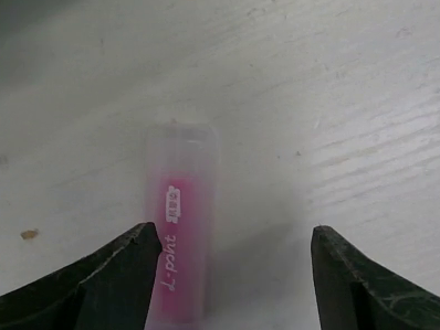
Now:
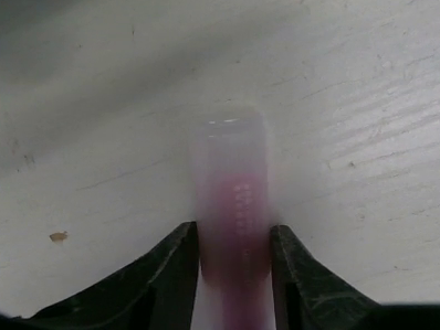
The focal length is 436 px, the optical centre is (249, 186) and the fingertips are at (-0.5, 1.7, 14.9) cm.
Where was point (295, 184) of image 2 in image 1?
[248, 174]
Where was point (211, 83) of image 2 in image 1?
[171, 86]
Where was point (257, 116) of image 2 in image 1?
[210, 116]
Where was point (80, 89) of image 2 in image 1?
[52, 94]
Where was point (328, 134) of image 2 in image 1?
[276, 126]
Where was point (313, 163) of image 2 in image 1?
[262, 155]
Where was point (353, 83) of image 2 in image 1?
[295, 82]
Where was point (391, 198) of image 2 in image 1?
[334, 183]
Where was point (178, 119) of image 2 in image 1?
[141, 120]
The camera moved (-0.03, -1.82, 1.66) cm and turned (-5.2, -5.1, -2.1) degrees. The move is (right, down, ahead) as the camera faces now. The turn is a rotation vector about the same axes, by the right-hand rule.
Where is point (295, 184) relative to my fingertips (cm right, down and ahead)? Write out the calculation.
In image 1: (248, 174)
Lens distortion: small
With the camera's turn undone = (248, 174) rotated by (5.2, 5.1, 2.1) degrees = (288, 135)
Disparity in y = 135 - 184 = -49 px
Pixels from centre = 135 - 186 = -51 px
Depth = (focal length × move down - pixels from centre × move ahead) / disparity = (436 × (-1.82) - (-51) × 1.66) / (-49) = (-793.52 - (-84.66)) / (-49) = -708.86 / (-49) = 14.5 cm
Right of the camera = (x - centre x) × depth / focal length = (295 - 249) × 14.5 / 436 = 1.5 cm
Down from the camera = (y - centre y) × depth / focal length = (184 - 186) × 14.5 / 436 = -0.1 cm
From the fingertips = (right, down, depth) - fingertips = (1.5, -0.1, 14.5) - (-0.5, 1.7, 14.9) = (2.0, -1.8, -0.4) cm
Would the fingertips close on that exact spot? maybe
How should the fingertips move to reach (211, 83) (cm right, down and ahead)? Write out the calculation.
In image 1: (171, 86)
Lens distortion: small
With the camera's turn undone = (171, 86) rotated by (5.2, 5.1, 2.1) degrees = (214, 43)
Disparity in y = 43 - 83 = -40 px
Pixels from centre = 43 - 186 = -143 px
Depth = (focal length × move down - pixels from centre × move ahead) / disparity = (436 × (-1.82) - (-143) × 1.66) / (-40) = (-793.52 - (-237.38)) / (-40) = -556.14 / (-40) = 13.9 cm
Right of the camera = (x - centre x) × depth / focal length = (211 - 249) × 13.9 / 436 = -1.2 cm
Down from the camera = (y - centre y) × depth / focal length = (83 - 186) × 13.9 / 436 = -3.3 cm
From the fingertips = (right, down, depth) - fingertips = (-1.2, -3.3, 13.9) - (-0.5, 1.7, 14.9) = (-0.7, -5.0, -1.0) cm
Would the fingertips close on that exact spot? no
